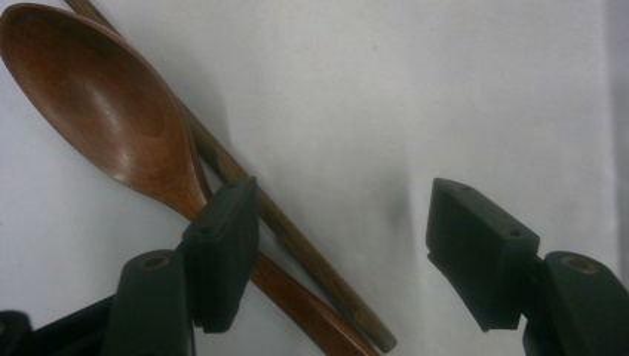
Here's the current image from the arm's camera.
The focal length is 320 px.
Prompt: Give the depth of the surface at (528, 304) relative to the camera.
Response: It's about 6.4 cm away.

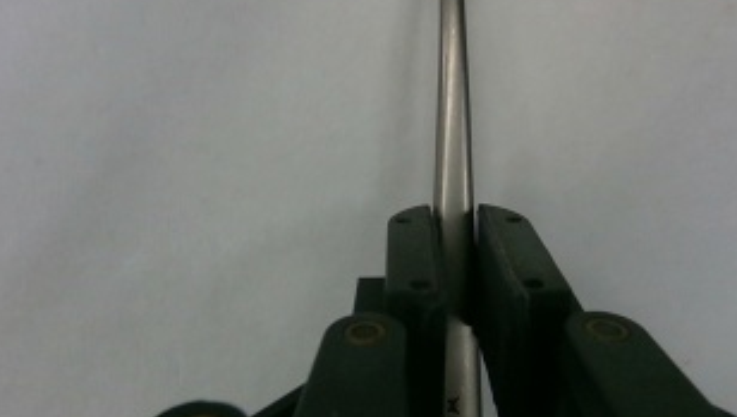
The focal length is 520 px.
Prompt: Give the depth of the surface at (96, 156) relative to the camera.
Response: It's about 12.2 cm away.

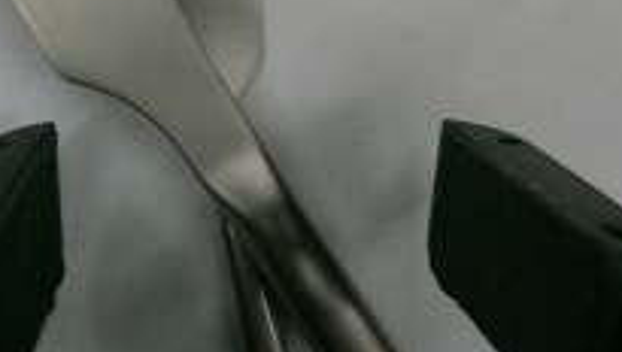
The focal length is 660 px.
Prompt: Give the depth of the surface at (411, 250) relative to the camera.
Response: It's about 12.2 cm away.

